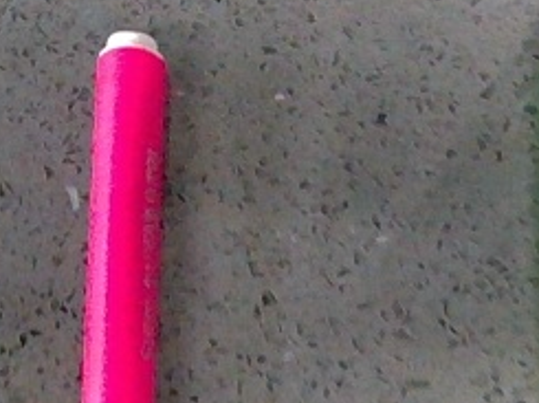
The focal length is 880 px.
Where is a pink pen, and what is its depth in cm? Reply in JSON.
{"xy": [130, 78], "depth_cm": 19.3}
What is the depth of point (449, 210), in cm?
19.5
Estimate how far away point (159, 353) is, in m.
0.191
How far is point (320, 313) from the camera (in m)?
0.191
